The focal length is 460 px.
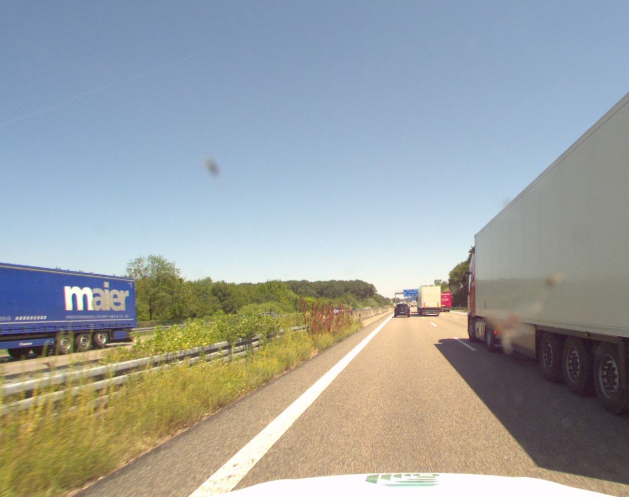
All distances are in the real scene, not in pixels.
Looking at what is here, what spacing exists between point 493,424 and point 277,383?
4689 mm

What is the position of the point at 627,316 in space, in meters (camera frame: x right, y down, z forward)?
(3.76, 0.78, 4.83)

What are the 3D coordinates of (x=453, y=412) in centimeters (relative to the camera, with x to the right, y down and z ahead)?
(193, 223, 588)

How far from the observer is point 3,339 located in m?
21.1

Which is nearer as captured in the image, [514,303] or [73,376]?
[73,376]

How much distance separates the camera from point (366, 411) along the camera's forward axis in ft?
20.2

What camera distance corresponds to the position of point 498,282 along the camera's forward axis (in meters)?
11.9

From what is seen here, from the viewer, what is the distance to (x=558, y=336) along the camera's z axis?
7582 millimetres

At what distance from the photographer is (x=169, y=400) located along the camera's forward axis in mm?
6104

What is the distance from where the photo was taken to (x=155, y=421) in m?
5.86

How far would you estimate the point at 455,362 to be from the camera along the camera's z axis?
431 inches

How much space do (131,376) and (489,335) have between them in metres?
10.2

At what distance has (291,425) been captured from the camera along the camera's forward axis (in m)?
5.73

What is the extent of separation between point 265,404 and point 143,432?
197cm

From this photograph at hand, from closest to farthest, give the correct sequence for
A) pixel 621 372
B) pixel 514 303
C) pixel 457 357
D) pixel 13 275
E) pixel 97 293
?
pixel 621 372
pixel 514 303
pixel 457 357
pixel 13 275
pixel 97 293

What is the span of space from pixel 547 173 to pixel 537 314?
2.68 meters

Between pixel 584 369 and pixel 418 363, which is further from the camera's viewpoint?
pixel 418 363

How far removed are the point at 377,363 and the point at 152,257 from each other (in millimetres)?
76720

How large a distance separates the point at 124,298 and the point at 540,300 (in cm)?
2539

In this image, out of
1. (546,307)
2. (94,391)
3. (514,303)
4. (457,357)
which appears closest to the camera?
(94,391)

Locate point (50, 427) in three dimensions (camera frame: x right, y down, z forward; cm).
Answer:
(-256, 179, 493)

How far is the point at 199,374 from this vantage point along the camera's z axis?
7698 millimetres

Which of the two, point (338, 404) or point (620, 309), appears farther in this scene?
point (338, 404)
